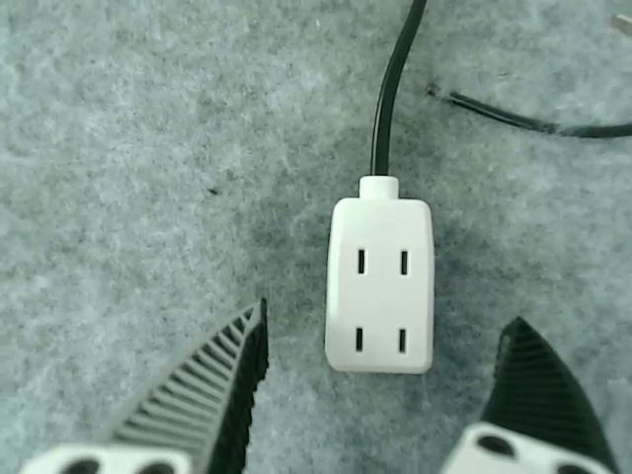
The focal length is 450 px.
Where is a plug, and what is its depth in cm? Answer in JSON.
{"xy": [380, 261], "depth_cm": 12.0}
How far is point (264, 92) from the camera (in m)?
0.15
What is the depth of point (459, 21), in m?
0.15
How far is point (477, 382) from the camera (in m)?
0.14
